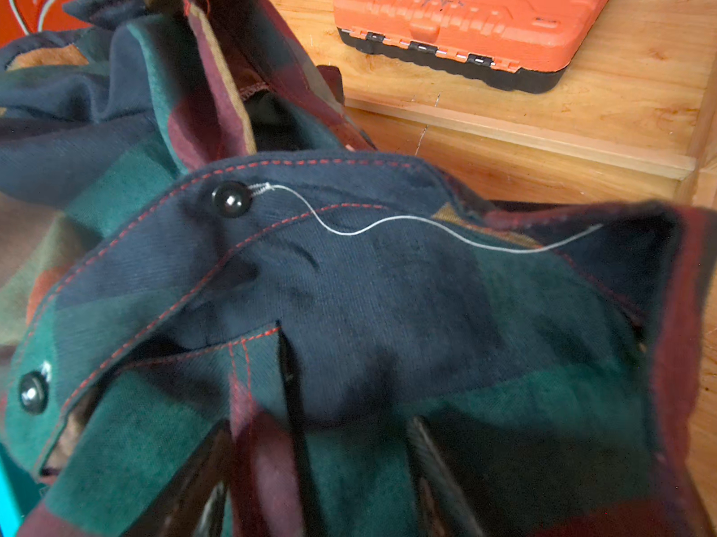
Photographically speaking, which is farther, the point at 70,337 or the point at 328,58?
the point at 328,58

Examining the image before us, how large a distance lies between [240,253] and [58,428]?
0.07 metres

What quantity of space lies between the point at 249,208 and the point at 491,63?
0.33 meters

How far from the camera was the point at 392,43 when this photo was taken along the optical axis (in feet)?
1.15

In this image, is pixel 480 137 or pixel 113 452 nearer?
pixel 113 452

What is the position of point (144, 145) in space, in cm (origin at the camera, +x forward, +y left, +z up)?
(10.8, 8.4, 4.5)

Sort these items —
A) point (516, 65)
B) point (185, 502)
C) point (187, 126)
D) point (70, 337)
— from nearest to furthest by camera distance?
point (185, 502), point (70, 337), point (187, 126), point (516, 65)

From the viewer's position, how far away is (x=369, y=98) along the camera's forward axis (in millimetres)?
364

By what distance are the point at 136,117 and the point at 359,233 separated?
0.10 m

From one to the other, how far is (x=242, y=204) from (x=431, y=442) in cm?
8.4

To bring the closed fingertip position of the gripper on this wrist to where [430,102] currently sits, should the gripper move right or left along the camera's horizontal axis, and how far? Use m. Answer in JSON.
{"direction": "right", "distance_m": 0.090}

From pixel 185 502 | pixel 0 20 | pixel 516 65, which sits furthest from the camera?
pixel 0 20

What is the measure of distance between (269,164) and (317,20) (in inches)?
18.58

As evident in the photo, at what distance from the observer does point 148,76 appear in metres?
0.10

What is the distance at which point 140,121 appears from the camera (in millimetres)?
110

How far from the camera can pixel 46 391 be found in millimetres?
79

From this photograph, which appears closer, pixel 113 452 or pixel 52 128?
pixel 113 452

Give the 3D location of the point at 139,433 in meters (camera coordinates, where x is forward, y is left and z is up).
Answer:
(0.079, 0.062, -0.044)

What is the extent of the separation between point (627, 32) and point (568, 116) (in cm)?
11.0

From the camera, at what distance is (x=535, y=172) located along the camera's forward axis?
30.4 centimetres

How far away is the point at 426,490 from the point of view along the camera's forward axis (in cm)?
8.1

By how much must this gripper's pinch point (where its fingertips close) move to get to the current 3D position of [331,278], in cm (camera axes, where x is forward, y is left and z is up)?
(0.5, -0.2, 4.6)

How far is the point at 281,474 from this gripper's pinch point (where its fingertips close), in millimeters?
17

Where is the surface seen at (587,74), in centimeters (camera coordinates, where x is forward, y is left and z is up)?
(32.7, -22.4, 18.0)

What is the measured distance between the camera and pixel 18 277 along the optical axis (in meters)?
0.10

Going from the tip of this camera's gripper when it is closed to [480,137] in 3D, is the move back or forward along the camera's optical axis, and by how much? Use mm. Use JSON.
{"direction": "forward", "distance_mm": 230}

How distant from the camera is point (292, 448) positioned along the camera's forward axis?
0.09 meters
